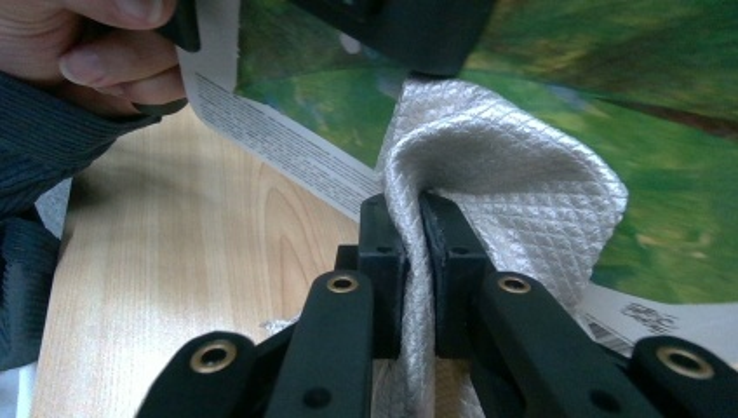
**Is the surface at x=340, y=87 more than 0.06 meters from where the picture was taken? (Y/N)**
Y

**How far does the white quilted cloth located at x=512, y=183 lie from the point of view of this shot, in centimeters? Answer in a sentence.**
The white quilted cloth located at x=512, y=183 is at a depth of 8.0 centimeters.

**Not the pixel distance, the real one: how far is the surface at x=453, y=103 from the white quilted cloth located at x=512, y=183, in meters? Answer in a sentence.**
Measured point to point, the surface at x=453, y=103 and the white quilted cloth located at x=512, y=183 are 0.024 meters apart.

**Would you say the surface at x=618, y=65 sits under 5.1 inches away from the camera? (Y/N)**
Y

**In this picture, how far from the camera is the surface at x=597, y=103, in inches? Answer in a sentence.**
The camera sees the surface at x=597, y=103 at a depth of 2.6 inches.

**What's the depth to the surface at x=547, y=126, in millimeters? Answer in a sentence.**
The distance between the lens and the surface at x=547, y=126 is 63 millimeters.

